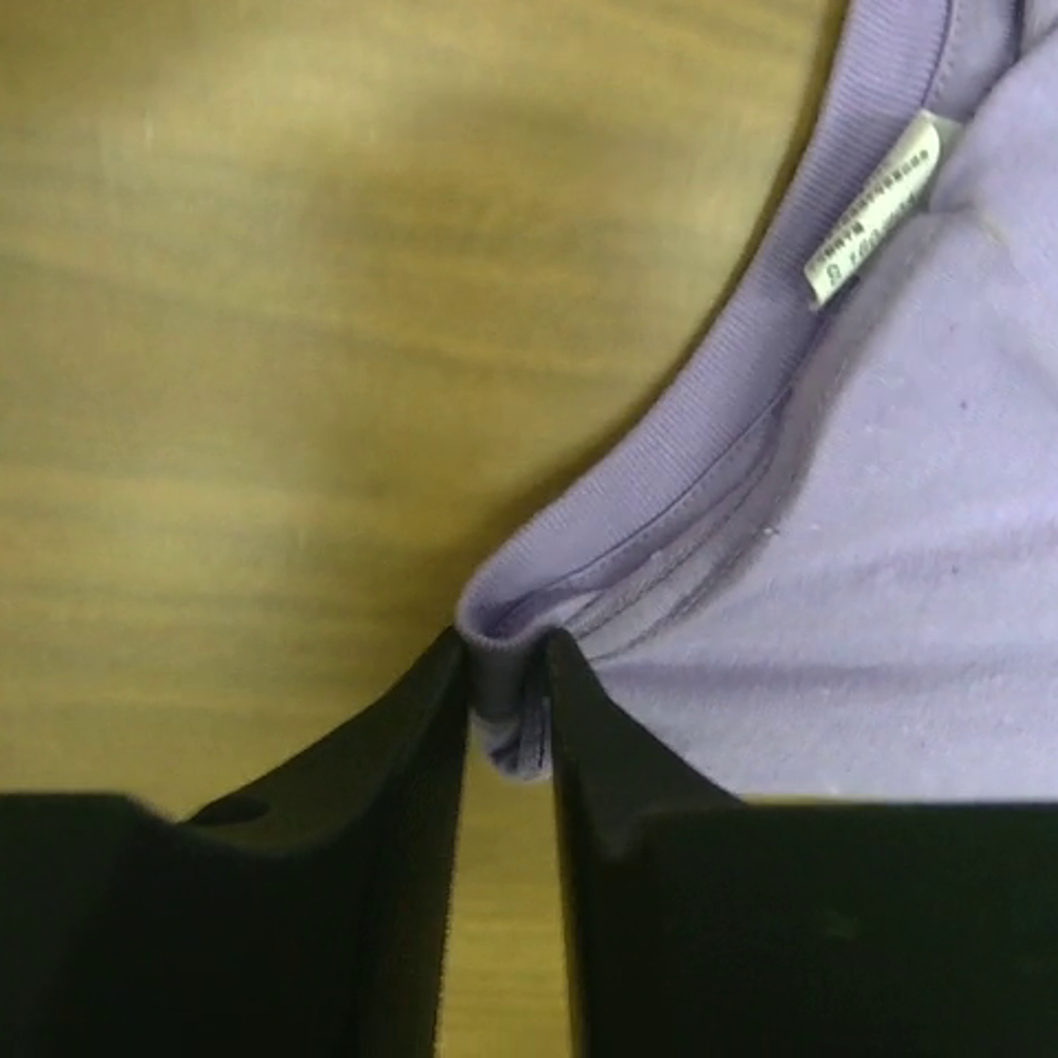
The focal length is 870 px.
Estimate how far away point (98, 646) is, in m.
0.147
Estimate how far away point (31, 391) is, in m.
0.132
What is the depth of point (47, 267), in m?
0.126
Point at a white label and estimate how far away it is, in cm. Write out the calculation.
Position in the image: (898, 181)
Opposite edges: (814, 295), (946, 119)
Span in the image = √((946 − 814)² + (295 − 119)²) = 220 px
Physical span ≈ 3.3 cm
Distance = focal length × physical span / span in the image = 870 × 3.3 / 220 = 13.1 cm
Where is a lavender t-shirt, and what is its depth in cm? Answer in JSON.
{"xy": [909, 549], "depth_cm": 14.8}
